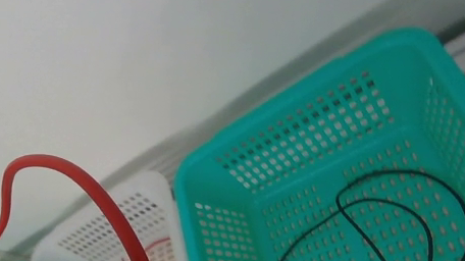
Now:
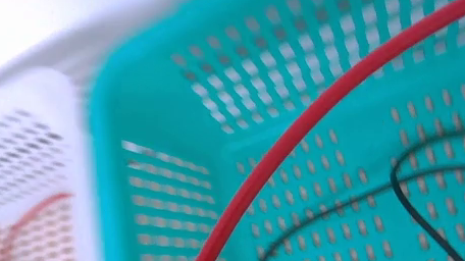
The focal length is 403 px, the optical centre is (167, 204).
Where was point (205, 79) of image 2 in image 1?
[235, 166]
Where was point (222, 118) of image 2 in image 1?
[249, 186]
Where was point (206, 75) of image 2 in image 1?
[235, 165]
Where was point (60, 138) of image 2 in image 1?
[158, 205]
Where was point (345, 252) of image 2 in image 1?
[324, 252]
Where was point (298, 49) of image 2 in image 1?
[280, 147]
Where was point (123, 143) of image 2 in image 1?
[194, 204]
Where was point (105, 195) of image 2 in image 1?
[187, 230]
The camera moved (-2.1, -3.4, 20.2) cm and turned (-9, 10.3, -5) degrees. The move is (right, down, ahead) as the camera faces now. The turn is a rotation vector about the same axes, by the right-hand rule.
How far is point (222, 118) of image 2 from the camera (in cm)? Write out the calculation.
In image 1: (249, 186)
Lens distortion: small
With the camera's turn undone = (249, 186) rotated by (9, -10.3, 5) degrees = (180, 127)
Shift in x = 180 − 222 = -42 px
Pixels from centre = 180 − 167 = 13 px
Depth = (focal length × move right − pixels from centre × move ahead) / shift = (403 × (-2.1) − 13 × 20.2) / (-42) = (-846.3 − 262.6) / (-42) = -1108.9 / (-42) = 26.4 cm
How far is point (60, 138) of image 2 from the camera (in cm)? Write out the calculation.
In image 1: (158, 205)
Lens distortion: small
With the camera's turn undone = (158, 205) rotated by (9, -10.3, 5) degrees = (87, 136)
Shift in x = 87 − 60 = 27 px
Pixels from centre = 87 − 167 = -80 px
Depth = (focal length × move right − pixels from centre × move ahead) / shift = (403 × (-2.1) − (-80) × 20.2) / 27 = (-846.3 − (-1616)) / 27 = 769.7 / 27 = 28.5 cm
